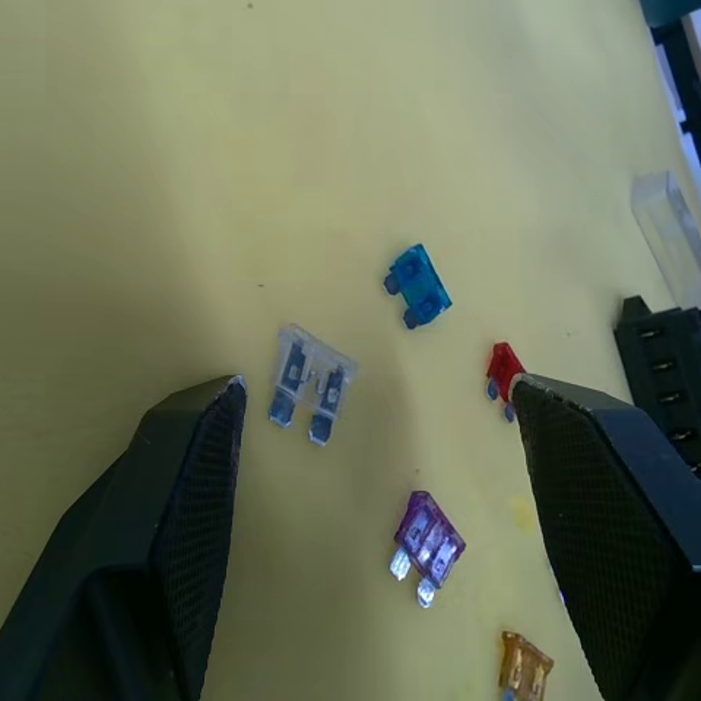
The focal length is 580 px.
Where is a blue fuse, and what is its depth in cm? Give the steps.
Pixel: (418, 288)
Endpoints: (399, 256), (432, 321)
Size in pixels = √((432 − 399)² + (321 − 256)²) = 73 px
Real size ≈ 1.7 cm
Depth = focal length × real size / size in pixels = 580 × 1.7 / 73 = 13.5 cm
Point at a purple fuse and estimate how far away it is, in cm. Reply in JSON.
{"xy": [424, 536], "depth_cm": 12.1}
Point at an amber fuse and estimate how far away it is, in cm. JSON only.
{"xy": [525, 666], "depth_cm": 13.5}
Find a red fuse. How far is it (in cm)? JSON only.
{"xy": [498, 365], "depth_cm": 16.5}
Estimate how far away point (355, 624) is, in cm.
10.5
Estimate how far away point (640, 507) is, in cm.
6.1
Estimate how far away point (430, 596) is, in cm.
12.0
